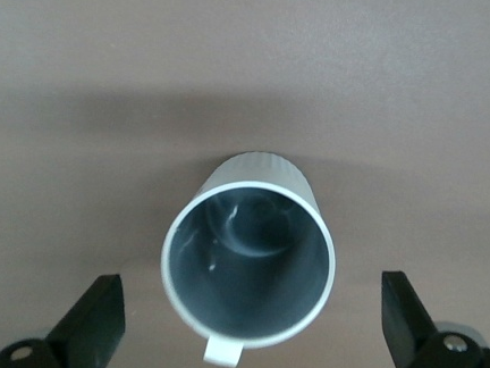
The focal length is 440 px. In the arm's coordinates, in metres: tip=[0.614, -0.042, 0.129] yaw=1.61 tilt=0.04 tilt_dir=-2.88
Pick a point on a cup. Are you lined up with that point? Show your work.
Cup: pixel (247, 261)
Where the gripper would land: (264, 198)
Gap right in the image: about -0.011 m
Gap up in the image: about -0.039 m
Image right, in the arm's axes = (cos(yaw), sin(yaw)) = (cos(1.61), sin(1.61)) = (-0.039, 0.999)
Image up, in the arm's axes = (-sin(yaw), cos(yaw)) = (-0.999, -0.039)
Move = gap right * image right + gap up * image up = -0.011 * (-0.039, 0.999) + (-0.039) * (-0.999, -0.039) = (0.039, -0.009) m
Goal = tip + move = (0.614, -0.042) + (0.039, -0.009) = (0.653, -0.051) m
Distance to move = sqrt(0.039^2 + (-0.009)^2) = 0.040 m
Lined up (within 0.02 m)? 0.040 >= 0.02, so no
